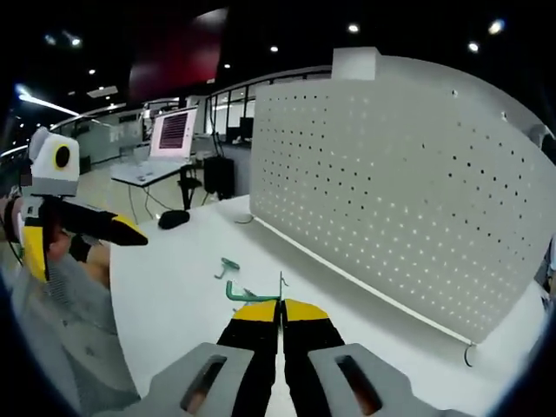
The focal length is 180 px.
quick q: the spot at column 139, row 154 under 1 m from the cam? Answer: no
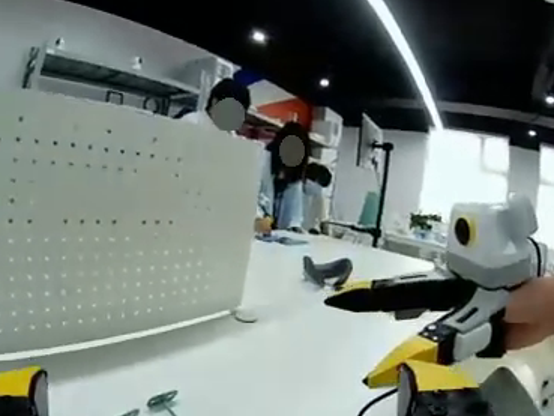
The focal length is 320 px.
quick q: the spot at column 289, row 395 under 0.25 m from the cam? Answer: no
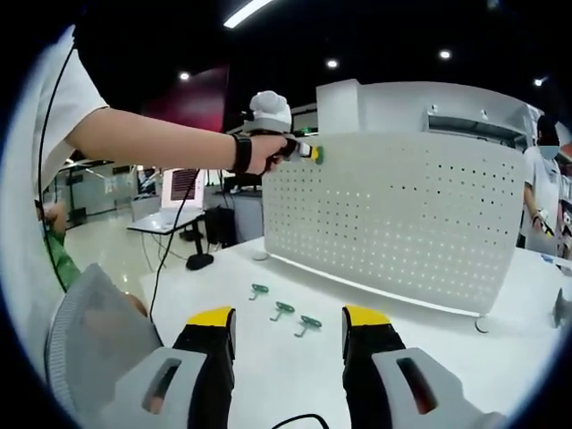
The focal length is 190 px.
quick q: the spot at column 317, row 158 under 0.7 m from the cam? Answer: yes
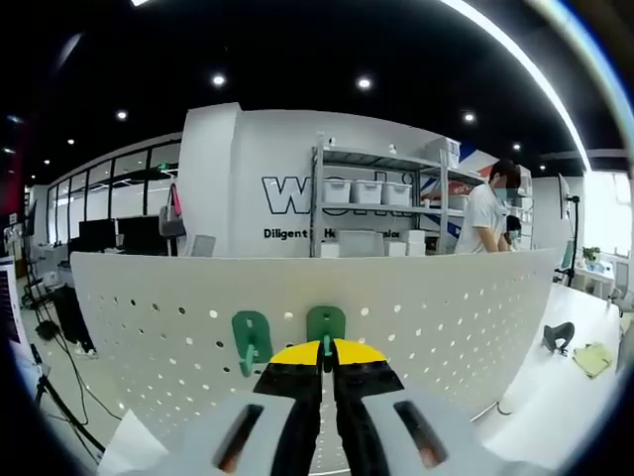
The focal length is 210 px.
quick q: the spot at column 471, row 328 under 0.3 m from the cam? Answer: yes
